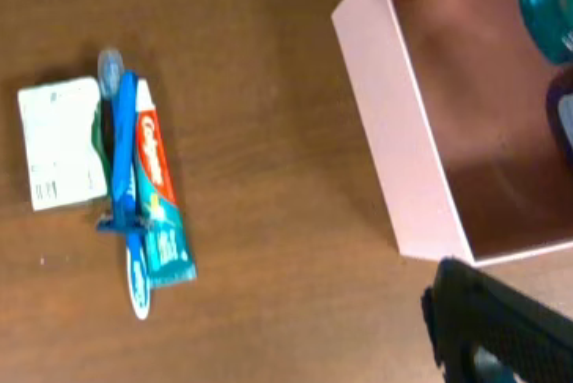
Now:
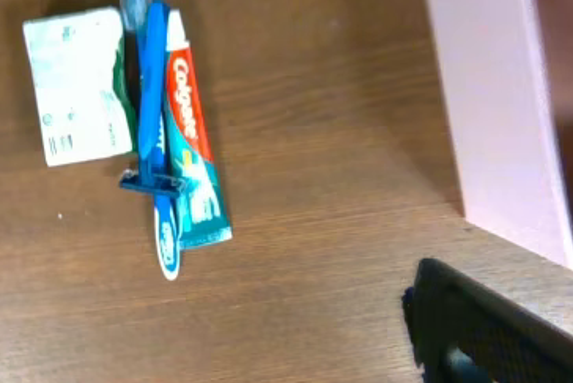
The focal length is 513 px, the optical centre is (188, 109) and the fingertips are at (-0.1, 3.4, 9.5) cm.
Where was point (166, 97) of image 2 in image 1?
[136, 149]
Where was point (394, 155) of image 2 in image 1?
[333, 197]
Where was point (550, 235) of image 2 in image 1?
[452, 240]
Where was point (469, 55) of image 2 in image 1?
[378, 110]
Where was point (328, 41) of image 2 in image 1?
[269, 104]
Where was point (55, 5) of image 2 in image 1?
[45, 78]
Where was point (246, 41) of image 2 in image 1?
[202, 105]
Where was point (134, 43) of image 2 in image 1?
[109, 106]
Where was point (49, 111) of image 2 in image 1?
[36, 162]
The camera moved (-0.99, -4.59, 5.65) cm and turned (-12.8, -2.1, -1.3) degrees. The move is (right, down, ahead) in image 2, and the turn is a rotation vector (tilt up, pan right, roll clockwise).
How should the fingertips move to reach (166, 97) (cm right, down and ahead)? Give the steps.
Same point in image 1: (136, 149)
Lens distortion: small
Corrected for the turn = (136, 149) rotated by (12.8, 2.1, 1.3) degrees = (155, 33)
Disparity in y = 33 - 97 = -64 px
Pixels from centre = 33 - 109 = -76 px
Depth = (focal length * move down - pixels from centre * move ahead) / disparity = (513 * (-4.59) - (-76) * 5.65) / (-64) = (-2354.67 - (-429.4)) / (-64) = -1925.27 / (-64) = 30.1 cm
Right of the camera = (x - centre x) * depth / focal length = (166 - 188) * 30.1 / 513 = -1.3 cm
Down from the camera = (y - centre y) * depth / focal length = (97 - 109) * 30.1 / 513 = -0.7 cm
From the fingertips = (right, down, depth) - fingertips = (-1.3, -0.7, 30.1) - (-0.1, 3.4, 9.5) = (-1.2, -4.1, 20.6) cm
Between the fingers? no
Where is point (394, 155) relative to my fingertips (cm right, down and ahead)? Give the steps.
Same point in image 1: (333, 197)
Lens distortion: small
Corrected for the turn = (333, 197) rotated by (12.8, 2.1, 1.3) degrees = (351, 85)
Disparity in y = 85 - 155 = -70 px
Pixels from centre = 85 - 109 = -24 px
Depth = (focal length * move down - pixels from centre * move ahead) / disparity = (513 * (-4.59) - (-24) * 5.65) / (-70) = (-2354.67 - (-135.6)) / (-70) = -2219.07 / (-70) = 31.7 cm
Right of the camera = (x - centre x) * depth / focal length = (394 - 188) * 31.7 / 513 = 12.7 cm
Down from the camera = (y - centre y) * depth / focal length = (155 - 109) * 31.7 / 513 = 2.8 cm
From the fingertips = (right, down, depth) - fingertips = (12.7, 2.8, 31.7) - (-0.1, 3.4, 9.5) = (12.8, -0.6, 22.2) cm
Between the fingers? no
